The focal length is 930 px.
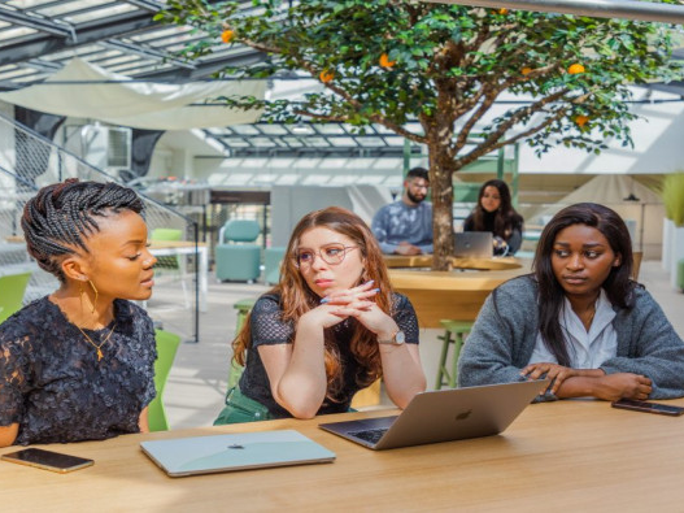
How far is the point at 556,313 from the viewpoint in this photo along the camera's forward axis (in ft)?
8.07

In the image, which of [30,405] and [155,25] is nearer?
[30,405]

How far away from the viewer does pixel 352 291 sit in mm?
2089

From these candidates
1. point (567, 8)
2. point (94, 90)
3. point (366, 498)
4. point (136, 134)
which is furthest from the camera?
point (136, 134)

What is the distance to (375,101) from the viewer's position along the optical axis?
4135mm

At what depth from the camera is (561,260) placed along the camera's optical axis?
2450mm

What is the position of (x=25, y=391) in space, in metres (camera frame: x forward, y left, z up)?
(1.80, 0.62, -0.27)

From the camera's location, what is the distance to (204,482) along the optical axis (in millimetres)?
1495

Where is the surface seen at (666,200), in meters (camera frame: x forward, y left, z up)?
(12.90, -4.44, 0.77)

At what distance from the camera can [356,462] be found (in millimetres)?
1636

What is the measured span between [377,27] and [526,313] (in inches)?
69.4

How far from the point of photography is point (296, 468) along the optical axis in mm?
1594

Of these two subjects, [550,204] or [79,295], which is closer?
[79,295]

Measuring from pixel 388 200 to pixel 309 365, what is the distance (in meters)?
11.7

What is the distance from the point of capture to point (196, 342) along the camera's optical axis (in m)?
7.61

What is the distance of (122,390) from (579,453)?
0.93 meters

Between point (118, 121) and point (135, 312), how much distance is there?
9834 mm

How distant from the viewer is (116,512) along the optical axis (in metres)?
1.34

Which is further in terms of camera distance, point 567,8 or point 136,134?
point 136,134

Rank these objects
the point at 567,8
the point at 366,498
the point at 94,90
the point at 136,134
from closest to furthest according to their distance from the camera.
the point at 366,498 < the point at 567,8 < the point at 94,90 < the point at 136,134

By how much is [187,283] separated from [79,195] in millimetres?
10186

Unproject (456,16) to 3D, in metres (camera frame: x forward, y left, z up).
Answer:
(3.70, -0.45, 0.95)

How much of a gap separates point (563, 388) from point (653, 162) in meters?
14.5
